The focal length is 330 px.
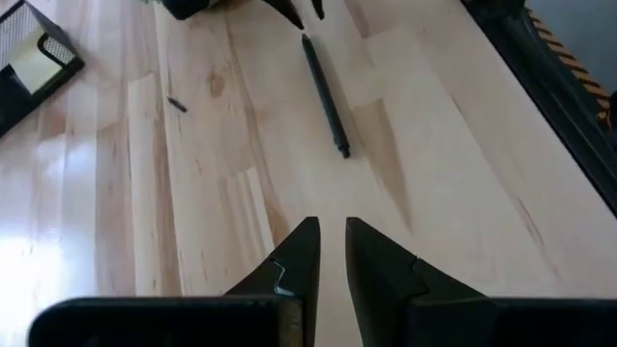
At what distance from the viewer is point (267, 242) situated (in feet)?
0.862

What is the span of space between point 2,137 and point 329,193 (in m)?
0.435

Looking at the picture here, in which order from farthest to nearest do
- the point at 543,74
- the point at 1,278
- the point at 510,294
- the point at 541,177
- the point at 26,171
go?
the point at 26,171, the point at 1,278, the point at 543,74, the point at 541,177, the point at 510,294

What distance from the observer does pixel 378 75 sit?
0.293 m

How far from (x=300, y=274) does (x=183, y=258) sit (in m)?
0.242

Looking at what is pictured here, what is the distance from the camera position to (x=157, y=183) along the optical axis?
0.316 meters

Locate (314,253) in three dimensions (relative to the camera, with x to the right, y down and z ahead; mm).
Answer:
(1, 20, 79)

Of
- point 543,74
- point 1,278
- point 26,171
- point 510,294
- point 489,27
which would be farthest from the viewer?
point 26,171

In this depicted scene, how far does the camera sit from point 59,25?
46.6cm

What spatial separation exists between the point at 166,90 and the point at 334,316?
292mm

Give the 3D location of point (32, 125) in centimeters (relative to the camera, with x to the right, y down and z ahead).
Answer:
(-34.4, -5.9, 40.1)

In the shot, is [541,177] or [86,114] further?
[86,114]

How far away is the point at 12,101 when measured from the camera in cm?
40.1

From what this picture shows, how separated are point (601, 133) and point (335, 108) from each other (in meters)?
0.194

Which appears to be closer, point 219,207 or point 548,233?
point 548,233

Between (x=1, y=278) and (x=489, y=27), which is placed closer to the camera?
(x=489, y=27)

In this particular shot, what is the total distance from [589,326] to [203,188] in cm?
29.3

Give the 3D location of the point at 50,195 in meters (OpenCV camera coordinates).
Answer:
(-0.280, 0.023, 0.349)

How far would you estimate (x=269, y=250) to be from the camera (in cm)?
26.0

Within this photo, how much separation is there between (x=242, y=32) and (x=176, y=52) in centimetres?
8.5

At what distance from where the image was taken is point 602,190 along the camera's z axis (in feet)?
0.698

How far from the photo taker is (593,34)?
248 mm

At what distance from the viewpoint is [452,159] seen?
24.7cm
